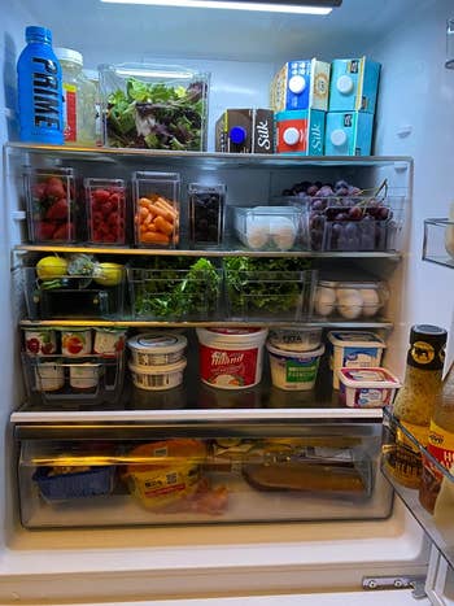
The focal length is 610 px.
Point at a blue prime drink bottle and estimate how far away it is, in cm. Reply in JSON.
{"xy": [39, 90], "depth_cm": 102.2}
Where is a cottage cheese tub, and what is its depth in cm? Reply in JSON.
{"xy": [231, 357], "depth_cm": 119.9}
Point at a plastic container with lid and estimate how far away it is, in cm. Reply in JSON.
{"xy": [77, 99], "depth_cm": 112.7}
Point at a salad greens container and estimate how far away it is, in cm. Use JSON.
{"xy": [153, 107], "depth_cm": 111.3}
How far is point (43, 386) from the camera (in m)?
1.135
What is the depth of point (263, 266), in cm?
117.2
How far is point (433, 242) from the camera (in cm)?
88.5
